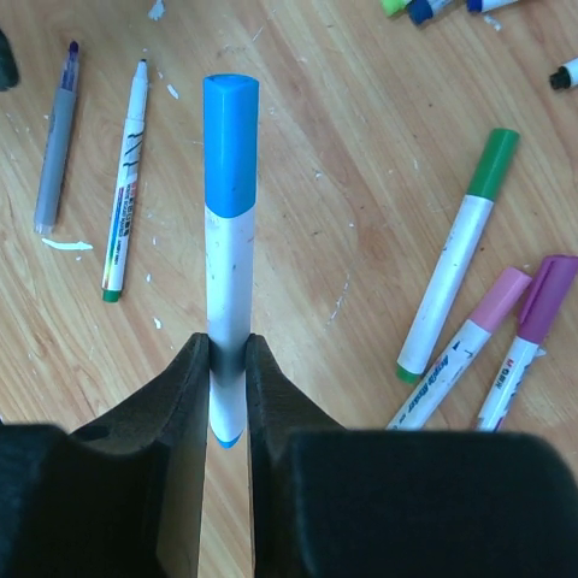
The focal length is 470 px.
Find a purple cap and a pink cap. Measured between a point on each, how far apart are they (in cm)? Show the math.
Purple cap: at (556, 273), depth ≈ 20.2 cm
Pink cap: at (502, 295), depth ≈ 21.0 cm
Gap in the image plane ≈ 2.2 cm
Depth gap = 21.0 - 20.2 = 0.8 cm
Distance = √(gap in the image plane² + depth gap²) = √(2.2² + 0.8²) = 2.3 cm
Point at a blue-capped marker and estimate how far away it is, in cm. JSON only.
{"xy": [230, 93], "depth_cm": 9.6}
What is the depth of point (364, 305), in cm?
23.6
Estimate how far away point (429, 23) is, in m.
0.209
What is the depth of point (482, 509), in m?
0.030
